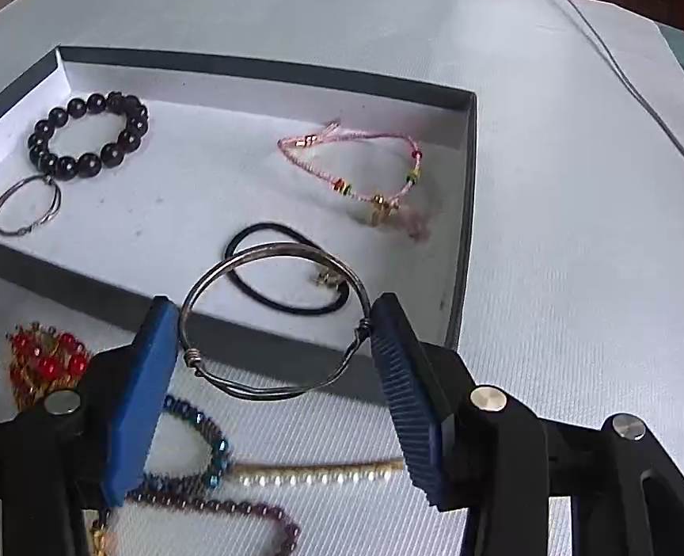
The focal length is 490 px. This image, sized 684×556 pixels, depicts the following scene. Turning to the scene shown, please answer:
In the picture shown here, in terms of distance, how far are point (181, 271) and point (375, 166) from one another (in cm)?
12.1

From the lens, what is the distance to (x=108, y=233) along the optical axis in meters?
0.232

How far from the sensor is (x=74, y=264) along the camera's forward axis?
0.722ft

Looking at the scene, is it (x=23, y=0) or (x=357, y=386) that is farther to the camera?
(x=23, y=0)

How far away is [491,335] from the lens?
0.211 metres

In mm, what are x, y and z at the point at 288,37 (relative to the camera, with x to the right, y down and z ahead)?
(-41, -198, 367)

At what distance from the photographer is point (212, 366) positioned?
197 millimetres

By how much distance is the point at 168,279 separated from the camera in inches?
8.61

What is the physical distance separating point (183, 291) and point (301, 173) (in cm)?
9.5

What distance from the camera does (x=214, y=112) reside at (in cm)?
29.4

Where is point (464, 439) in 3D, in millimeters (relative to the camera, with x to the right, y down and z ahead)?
(21, 27, 76)

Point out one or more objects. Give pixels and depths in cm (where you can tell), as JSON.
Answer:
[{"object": "pearl bar pin", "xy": [316, 476], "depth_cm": 17.1}, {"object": "red bead ornament", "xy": [47, 359], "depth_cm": 17.5}, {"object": "black hair tie", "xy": [288, 267]}, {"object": "tabletop", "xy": [578, 271], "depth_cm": 23.3}, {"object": "black bead bracelet", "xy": [87, 134]}, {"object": "silver bangle", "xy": [276, 319]}]

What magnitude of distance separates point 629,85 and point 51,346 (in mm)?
446

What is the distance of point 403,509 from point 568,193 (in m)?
0.199

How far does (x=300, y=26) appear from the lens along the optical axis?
1.246 feet

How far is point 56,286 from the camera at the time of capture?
7.41 inches

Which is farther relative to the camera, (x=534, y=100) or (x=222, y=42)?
(x=222, y=42)

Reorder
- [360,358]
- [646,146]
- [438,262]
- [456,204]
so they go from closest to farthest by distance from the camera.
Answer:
[360,358]
[438,262]
[456,204]
[646,146]
